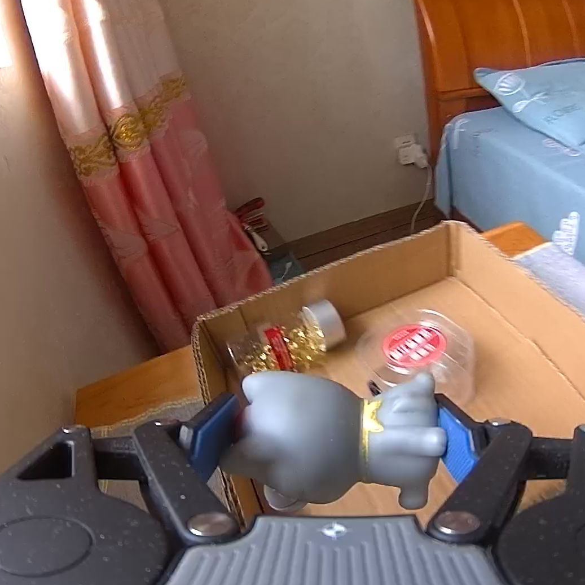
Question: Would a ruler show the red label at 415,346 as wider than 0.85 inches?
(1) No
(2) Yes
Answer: 2

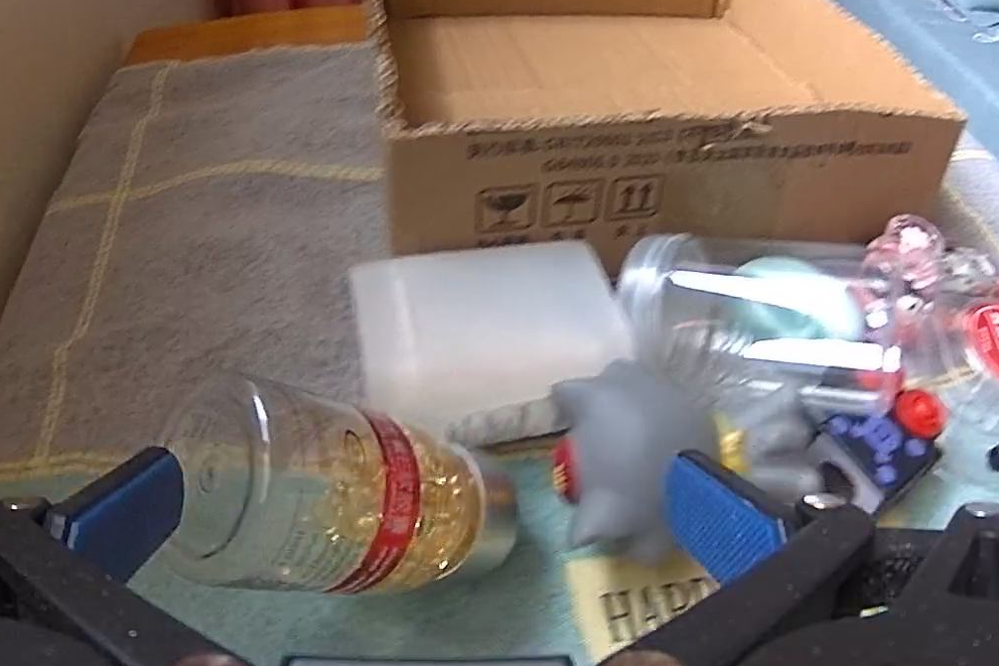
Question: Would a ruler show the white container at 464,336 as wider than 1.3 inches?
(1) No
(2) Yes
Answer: 2

